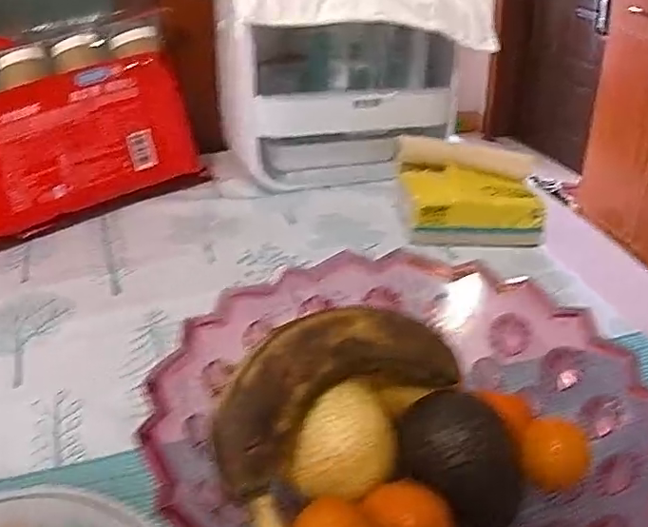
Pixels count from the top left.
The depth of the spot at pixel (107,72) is 58.1 centimetres.
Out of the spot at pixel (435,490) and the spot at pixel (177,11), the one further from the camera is the spot at pixel (177,11).
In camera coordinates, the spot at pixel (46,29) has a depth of 66.7 centimetres.
